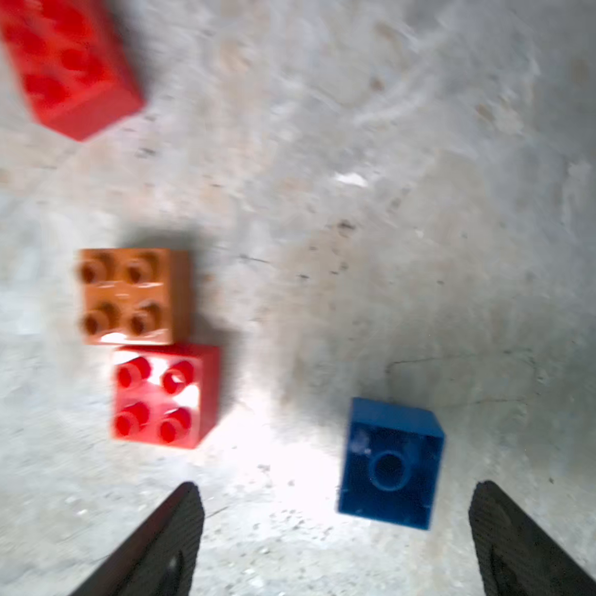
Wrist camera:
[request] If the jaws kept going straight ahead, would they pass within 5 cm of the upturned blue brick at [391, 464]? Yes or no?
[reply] Yes.
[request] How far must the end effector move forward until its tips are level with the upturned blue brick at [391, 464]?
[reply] 21 mm.
